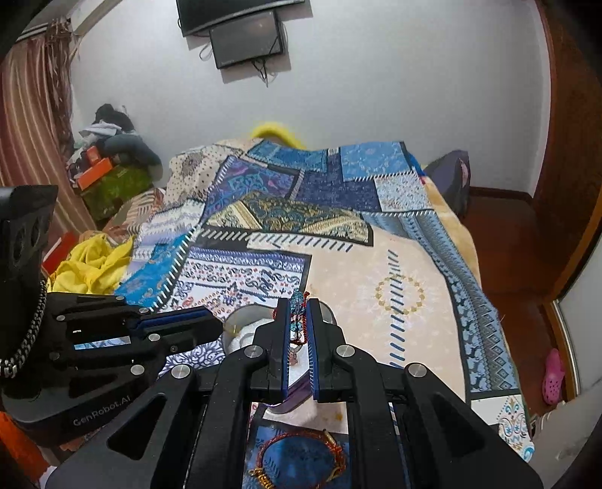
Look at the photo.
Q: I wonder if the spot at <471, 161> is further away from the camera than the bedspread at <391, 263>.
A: yes
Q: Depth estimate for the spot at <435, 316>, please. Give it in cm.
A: ~18.9 centimeters
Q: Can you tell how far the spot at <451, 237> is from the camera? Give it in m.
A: ~0.370 meters
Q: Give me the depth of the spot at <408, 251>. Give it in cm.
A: ~27.3 centimeters
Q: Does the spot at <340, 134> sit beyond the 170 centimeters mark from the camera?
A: no
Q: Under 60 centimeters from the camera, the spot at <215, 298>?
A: yes
